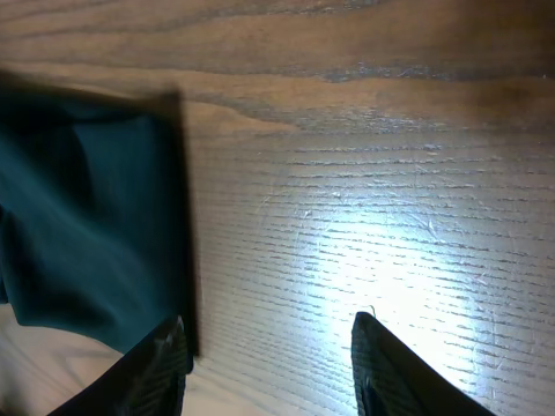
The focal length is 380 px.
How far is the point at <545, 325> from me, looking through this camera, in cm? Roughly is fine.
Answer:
14
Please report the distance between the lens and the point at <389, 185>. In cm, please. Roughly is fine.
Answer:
16
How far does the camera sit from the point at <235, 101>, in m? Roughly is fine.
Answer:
0.18
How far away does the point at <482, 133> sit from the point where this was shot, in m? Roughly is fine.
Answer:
0.13
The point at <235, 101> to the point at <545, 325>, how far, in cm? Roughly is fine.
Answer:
16
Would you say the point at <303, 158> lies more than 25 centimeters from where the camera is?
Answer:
No.
